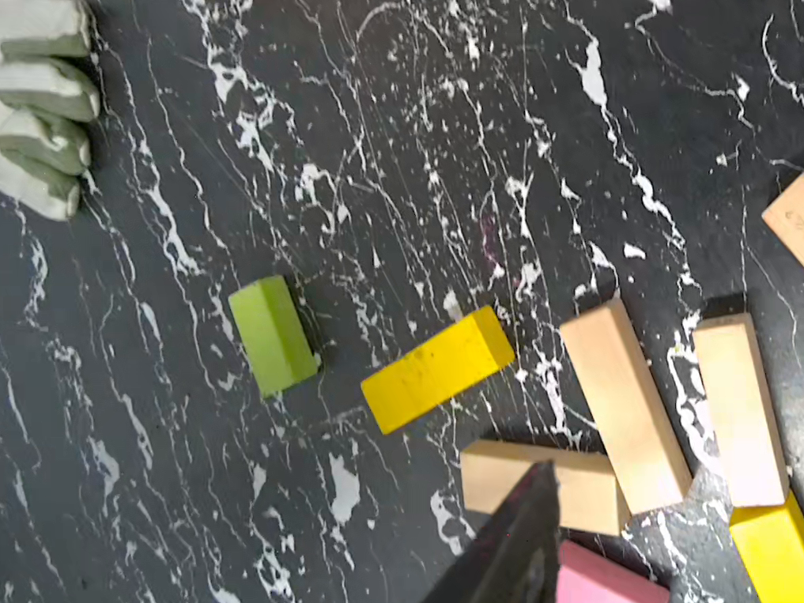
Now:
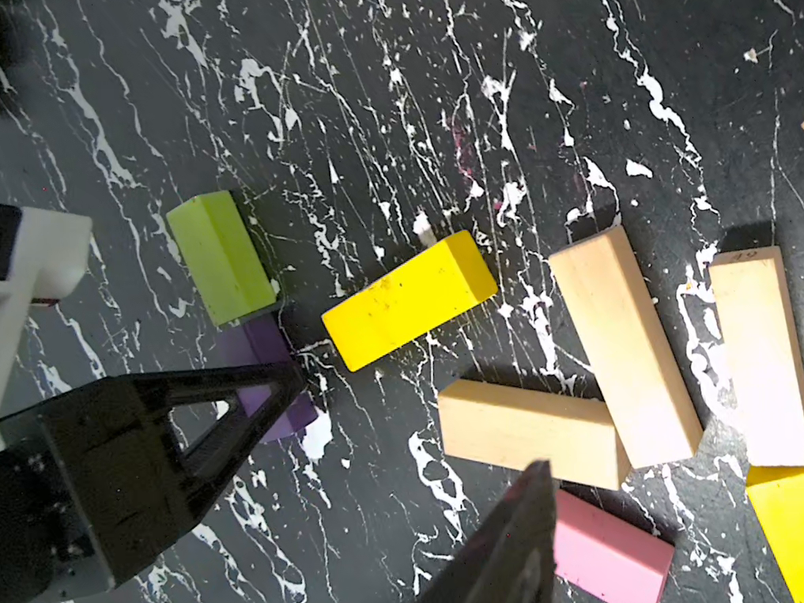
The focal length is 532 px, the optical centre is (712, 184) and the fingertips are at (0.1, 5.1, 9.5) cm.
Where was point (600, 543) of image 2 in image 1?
[603, 587]
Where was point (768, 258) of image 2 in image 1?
[740, 323]
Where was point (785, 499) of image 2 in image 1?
[763, 537]
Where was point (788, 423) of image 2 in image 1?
[763, 467]
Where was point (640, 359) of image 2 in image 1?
[637, 414]
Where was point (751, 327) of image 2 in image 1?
[730, 383]
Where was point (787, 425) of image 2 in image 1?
[762, 470]
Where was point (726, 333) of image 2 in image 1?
[709, 390]
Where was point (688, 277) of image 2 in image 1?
[677, 341]
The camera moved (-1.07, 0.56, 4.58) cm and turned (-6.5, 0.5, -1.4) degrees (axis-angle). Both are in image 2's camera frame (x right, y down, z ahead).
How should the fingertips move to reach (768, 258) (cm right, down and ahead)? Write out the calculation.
In image 1: (740, 323)
Lens distortion: small
Corrected for the turn = (740, 323) rotated by (6.5, -0.5, 1.4) degrees = (732, 261)
Shift in x = 732 - 768 = -36 px
Pixels from centre = 732 - 712 = 20 px
Depth = (focal length * move right - pixels from centre * move ahead) / shift = (532 * (-1.07) - 20 * 4.58) / (-36) = (-569.24 - 91.6) / (-36) = -660.84 / (-36) = 18.4 cm
Right of the camera: about 1.9 cm
Down from the camera: about 2.4 cm
From the fingertips = (right, down, depth) - fingertips = (1.9, 2.4, 18.4) - (0.1, 5.1, 9.5) = (1.8, -2.7, 8.9) cm
Is that point where the fingertips would close? no
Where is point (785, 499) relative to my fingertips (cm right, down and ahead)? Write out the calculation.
In image 1: (763, 537)
Lens distortion: small, but non-square pixels can throw off triangulation
Depth by eye: about 20.0 cm
Right of the camera: about 2.8 cm
Down from the camera: about 11.1 cm
From the fingertips = (right, down, depth) - fingertips = (2.8, 11.1, 20.0) - (0.1, 5.1, 9.5) = (2.7, 6.0, 10.5) cm
Is that point where the fingertips would close? no
